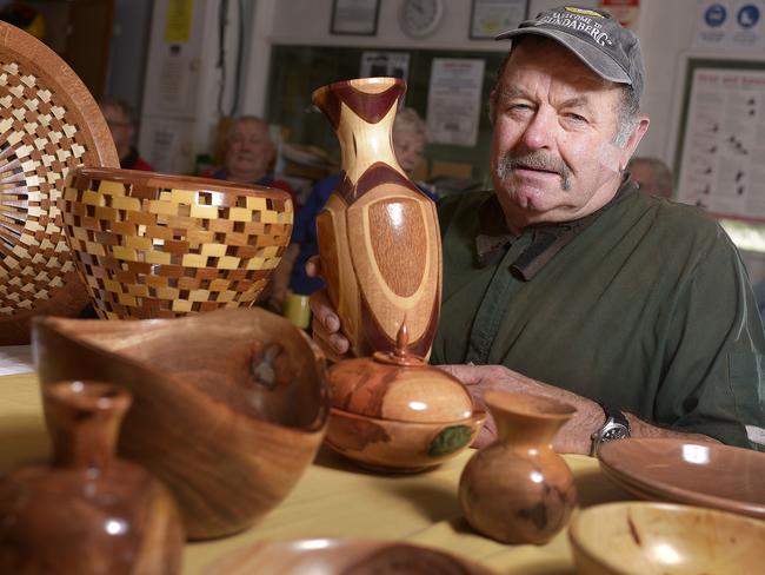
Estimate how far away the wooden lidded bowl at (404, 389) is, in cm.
81.3
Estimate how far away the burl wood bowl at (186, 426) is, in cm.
57.1
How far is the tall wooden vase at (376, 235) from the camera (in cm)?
101.1
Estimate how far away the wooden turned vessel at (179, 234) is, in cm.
95.2
